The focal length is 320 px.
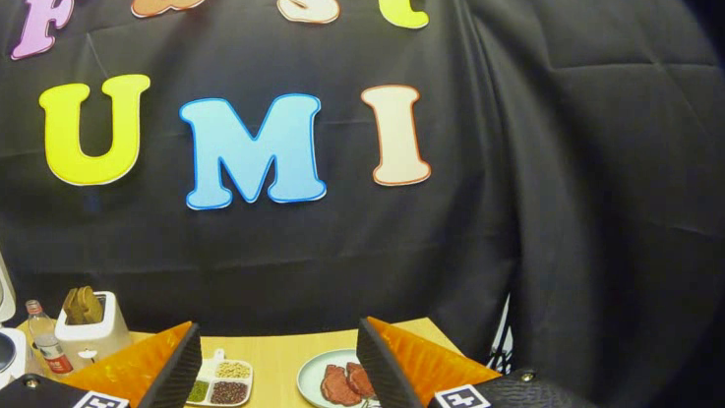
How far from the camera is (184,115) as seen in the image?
2.135 ft

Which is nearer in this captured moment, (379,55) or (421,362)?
(421,362)

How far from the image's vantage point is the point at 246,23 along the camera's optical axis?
2.276ft

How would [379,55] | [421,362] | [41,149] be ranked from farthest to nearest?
1. [379,55]
2. [41,149]
3. [421,362]

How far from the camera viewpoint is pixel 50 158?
0.497 meters

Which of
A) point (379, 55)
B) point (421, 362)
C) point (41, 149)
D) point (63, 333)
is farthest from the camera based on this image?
point (379, 55)

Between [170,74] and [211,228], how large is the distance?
463 millimetres

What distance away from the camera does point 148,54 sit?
0.593m

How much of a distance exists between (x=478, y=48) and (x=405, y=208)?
2.259 ft

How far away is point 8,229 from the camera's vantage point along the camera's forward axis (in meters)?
0.454

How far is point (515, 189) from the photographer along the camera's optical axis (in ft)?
2.822

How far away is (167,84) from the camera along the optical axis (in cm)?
62.5

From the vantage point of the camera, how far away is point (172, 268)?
67.2 cm

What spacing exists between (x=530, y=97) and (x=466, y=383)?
38.65 inches

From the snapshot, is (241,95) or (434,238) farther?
(434,238)

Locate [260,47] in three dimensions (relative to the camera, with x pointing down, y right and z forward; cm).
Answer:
(-47.0, -24.4, 71.3)

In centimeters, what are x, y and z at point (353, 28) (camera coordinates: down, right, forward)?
(-58.7, 0.9, 81.7)

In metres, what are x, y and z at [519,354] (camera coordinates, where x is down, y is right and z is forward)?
(0.463, 0.479, 0.721)

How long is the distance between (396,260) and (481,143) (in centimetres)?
48.9

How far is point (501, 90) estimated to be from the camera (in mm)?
887

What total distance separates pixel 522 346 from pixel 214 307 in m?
0.852

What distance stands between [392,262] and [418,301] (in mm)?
183

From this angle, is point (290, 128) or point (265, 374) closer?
point (265, 374)
